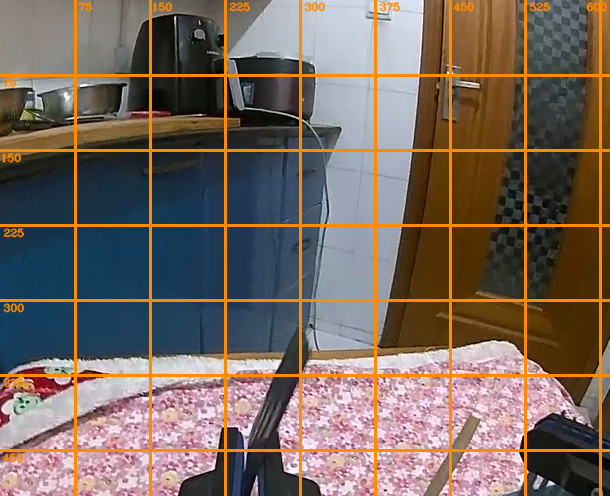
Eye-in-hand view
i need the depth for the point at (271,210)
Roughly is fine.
110 cm
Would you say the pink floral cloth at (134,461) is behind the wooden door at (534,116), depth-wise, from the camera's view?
no
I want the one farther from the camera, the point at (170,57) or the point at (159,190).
the point at (170,57)
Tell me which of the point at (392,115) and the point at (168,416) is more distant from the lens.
the point at (392,115)
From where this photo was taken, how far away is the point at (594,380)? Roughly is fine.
129 cm
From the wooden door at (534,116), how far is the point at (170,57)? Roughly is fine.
108 cm
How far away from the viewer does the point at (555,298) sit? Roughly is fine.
130 cm
